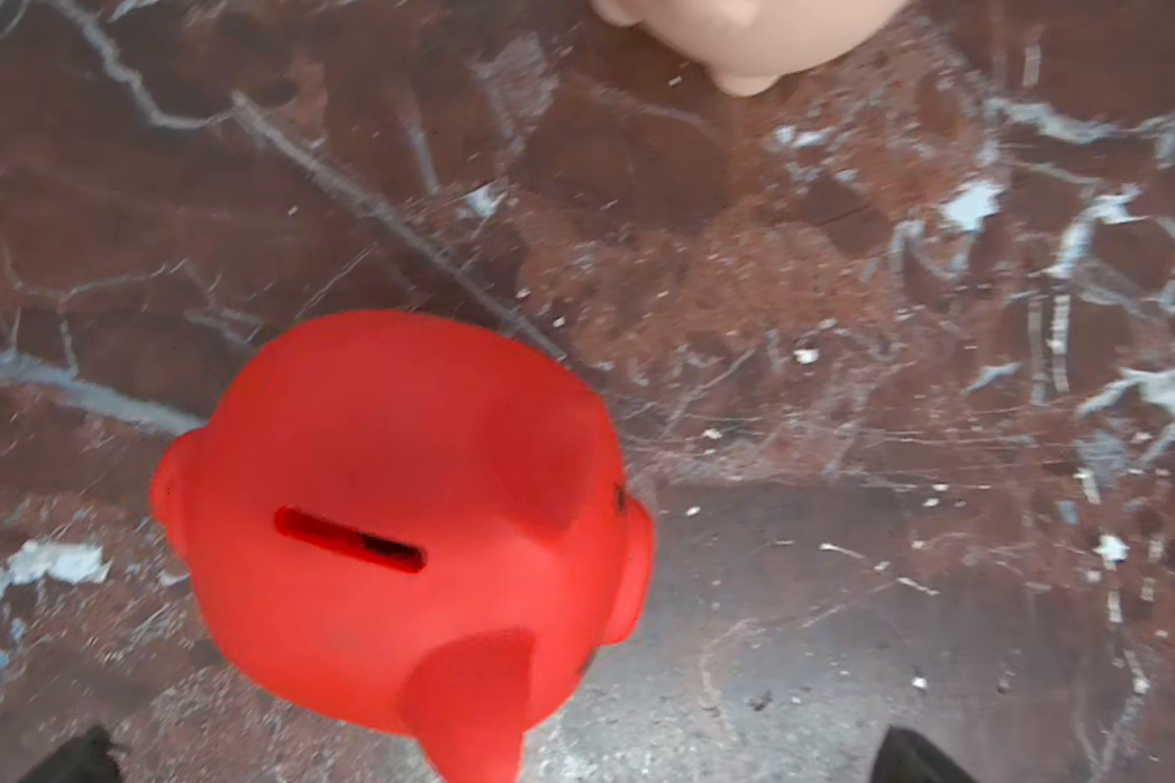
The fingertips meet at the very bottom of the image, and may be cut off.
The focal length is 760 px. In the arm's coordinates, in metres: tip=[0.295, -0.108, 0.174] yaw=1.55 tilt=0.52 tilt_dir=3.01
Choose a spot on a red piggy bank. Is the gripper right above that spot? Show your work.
Red piggy bank: pixel (413, 535)
Where the gripper would land: (469, 625)
Error right in the image ≈ -0.011 m
Error up in the image ≈ 0.018 m
Image right, in the arm's axes = (cos(yaw), sin(yaw)) = (cos(1.55), sin(1.55)) = (0.021, 1.000)
Image up, in the arm's axes = (-sin(yaw), cos(yaw)) = (-1.000, 0.021)
Move = error right × image right + error up × image up = -0.011 × (0.021, 1.000) + 0.018 × (-1.000, 0.021) = (-0.018, -0.011) m
Target = tip + move = (0.295, -0.108) + (-0.018, -0.011) = (0.277, -0.119) m
Length of the move = √((-0.018)² + (-0.011)²) = 0.021 m
Lined up (within 0.02 m)? 0.021 ≥ 0.02, so no
